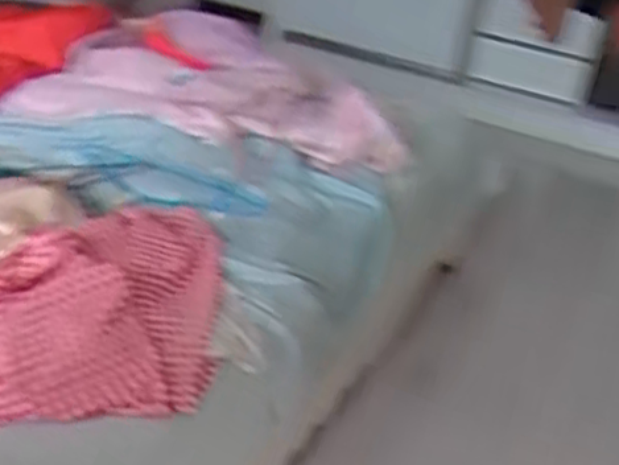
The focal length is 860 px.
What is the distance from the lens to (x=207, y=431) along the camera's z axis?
3.909 feet

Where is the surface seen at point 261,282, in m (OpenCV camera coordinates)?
(-0.070, 0.073, 1.275)

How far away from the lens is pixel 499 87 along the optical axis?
2.376 meters

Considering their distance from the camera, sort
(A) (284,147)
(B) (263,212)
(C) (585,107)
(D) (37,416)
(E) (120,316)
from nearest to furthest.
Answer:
(D) (37,416), (E) (120,316), (B) (263,212), (A) (284,147), (C) (585,107)

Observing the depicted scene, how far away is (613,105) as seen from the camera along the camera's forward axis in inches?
91.31

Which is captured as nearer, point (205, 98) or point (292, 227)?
point (292, 227)

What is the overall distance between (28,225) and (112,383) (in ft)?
1.034

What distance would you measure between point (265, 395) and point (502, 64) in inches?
56.45

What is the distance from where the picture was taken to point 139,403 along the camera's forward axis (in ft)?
3.450

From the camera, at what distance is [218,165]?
1536 millimetres

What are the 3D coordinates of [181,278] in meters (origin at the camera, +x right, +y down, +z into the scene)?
(-0.182, 0.065, 1.223)

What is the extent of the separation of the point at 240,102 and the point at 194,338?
0.649m

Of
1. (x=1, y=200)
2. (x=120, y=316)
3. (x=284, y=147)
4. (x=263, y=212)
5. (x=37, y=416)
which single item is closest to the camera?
(x=37, y=416)

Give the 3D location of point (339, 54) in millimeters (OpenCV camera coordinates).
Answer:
(94, -549, 2671)

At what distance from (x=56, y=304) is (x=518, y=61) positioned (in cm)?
156.0

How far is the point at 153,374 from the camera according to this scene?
1067 mm

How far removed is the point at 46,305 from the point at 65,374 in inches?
4.13

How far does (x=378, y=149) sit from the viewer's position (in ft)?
5.219

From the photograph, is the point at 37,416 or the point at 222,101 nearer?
the point at 37,416

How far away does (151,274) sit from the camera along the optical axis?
3.953 ft

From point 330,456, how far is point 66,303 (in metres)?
0.784

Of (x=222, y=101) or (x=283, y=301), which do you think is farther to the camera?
(x=222, y=101)

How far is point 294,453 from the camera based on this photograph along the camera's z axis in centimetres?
169.8
